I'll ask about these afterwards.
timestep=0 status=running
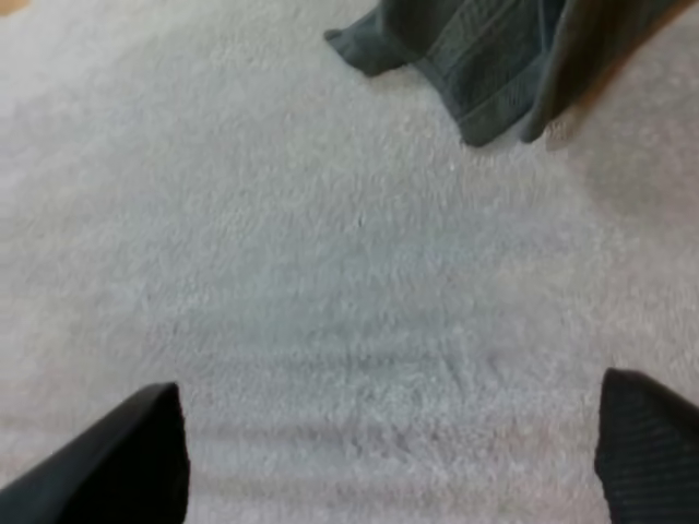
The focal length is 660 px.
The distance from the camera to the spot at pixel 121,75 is 61.5 centimeters.
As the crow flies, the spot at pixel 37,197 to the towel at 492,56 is 44.0 centimeters.
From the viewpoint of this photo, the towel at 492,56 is 37.8 centimeters away.
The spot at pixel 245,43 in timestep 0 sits 53.5 centimeters from the camera.
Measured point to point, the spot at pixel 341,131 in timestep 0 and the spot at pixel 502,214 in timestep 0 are 13.9 centimeters apart.
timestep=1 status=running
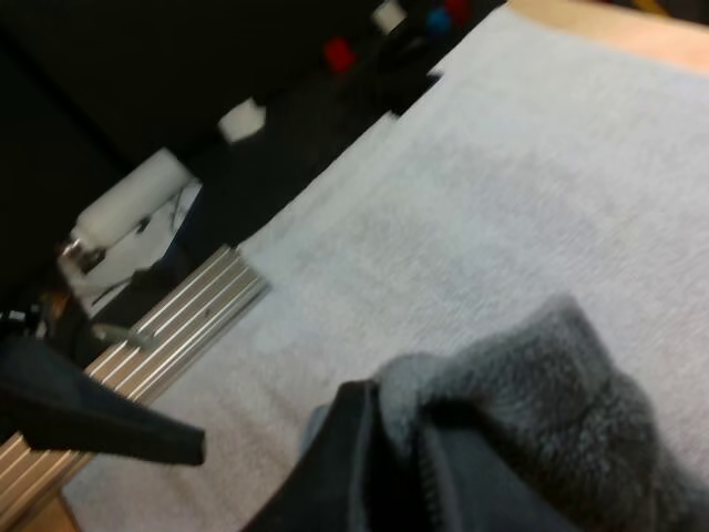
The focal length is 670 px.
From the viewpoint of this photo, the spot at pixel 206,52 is 109.1 centimeters away.
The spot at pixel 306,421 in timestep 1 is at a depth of 53.4 centimeters.
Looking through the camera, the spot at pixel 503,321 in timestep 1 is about 52.2 centimeters away.
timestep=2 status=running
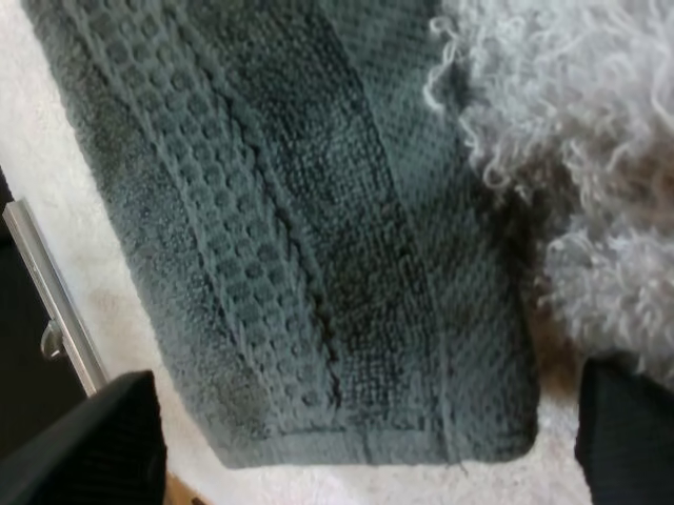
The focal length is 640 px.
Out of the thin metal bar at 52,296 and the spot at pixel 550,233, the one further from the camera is the thin metal bar at 52,296.
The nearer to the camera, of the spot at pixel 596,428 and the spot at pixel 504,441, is the spot at pixel 596,428.
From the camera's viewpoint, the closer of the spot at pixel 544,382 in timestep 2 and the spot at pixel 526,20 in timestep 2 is the spot at pixel 526,20 in timestep 2.
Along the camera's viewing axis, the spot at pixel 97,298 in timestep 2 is 45.7 centimeters out.
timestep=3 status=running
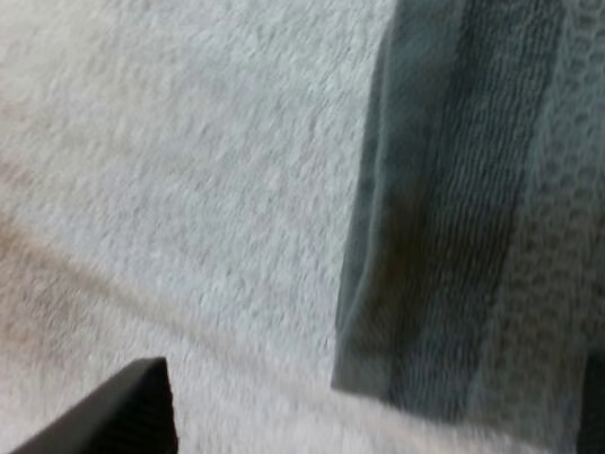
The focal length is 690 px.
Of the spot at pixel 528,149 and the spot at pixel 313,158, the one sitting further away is the spot at pixel 313,158.
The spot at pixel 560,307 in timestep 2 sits 11.4 centimeters from the camera.
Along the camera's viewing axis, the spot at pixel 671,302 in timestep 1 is 48.1 centimeters out.
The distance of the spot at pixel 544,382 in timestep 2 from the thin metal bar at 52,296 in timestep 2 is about 56.1 centimeters.
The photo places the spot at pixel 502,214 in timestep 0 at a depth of 35.6 centimeters.
